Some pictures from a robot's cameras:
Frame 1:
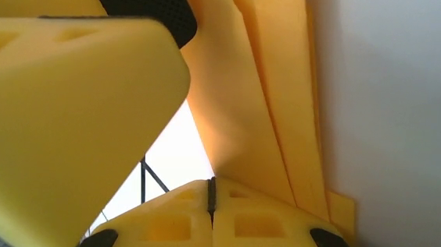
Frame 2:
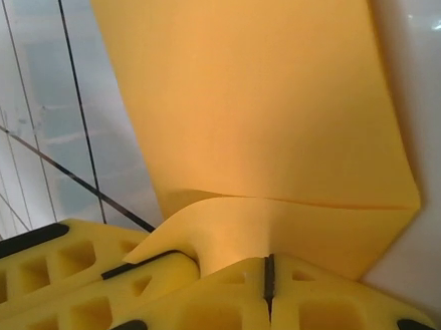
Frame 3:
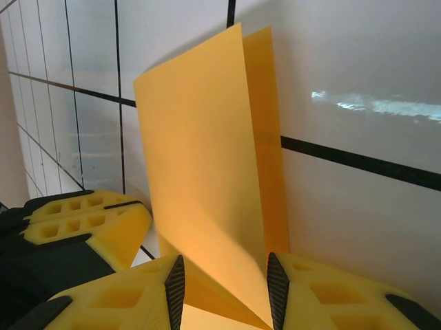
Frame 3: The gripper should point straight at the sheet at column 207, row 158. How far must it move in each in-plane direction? Roughly 8 millimetres to the left and 24 millimetres up.
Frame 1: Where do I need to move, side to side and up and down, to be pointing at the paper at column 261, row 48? About 10 millimetres to the right and 50 millimetres up.
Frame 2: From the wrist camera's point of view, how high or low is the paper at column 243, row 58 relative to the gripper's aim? Target offset 48 millimetres up.
